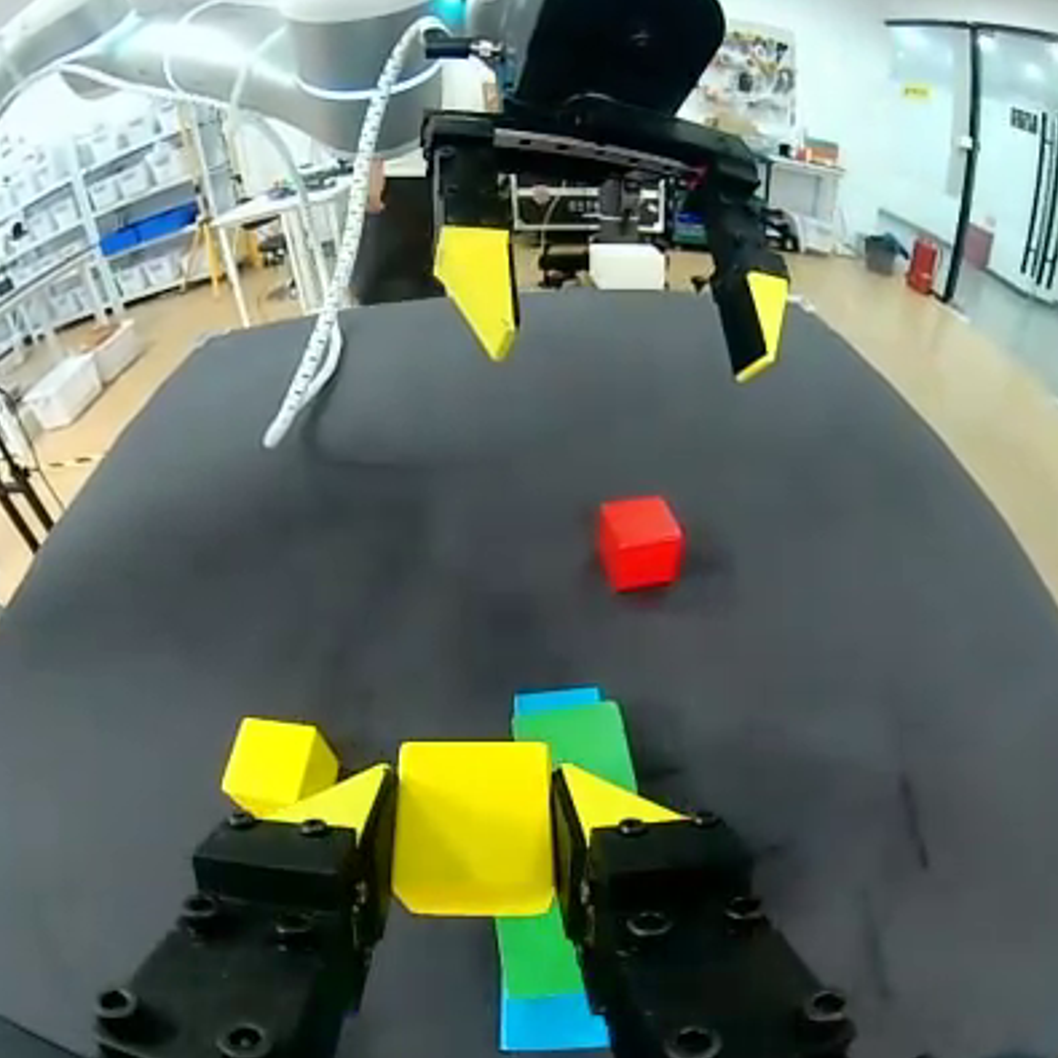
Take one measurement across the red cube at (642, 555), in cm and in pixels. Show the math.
Physical size ≈ 3.9 cm
Opposite edges: (637, 500), (645, 586)
Size in the image = sqrt((645 - 637)^2 + (586 - 500)^2) = 86 px
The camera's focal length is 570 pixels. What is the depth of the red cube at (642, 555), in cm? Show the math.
Distance = focal length * physical size / size in the image = 570 * 3.9 / 86 = 25.8 cm
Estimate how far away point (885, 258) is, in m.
3.080
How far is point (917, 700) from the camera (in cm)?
19.7
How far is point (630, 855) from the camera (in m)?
0.070
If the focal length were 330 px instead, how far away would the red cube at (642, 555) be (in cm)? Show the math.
Distance = focal length * physical size / size in the image = 330 * 3.9 / 86 = 15.0 cm
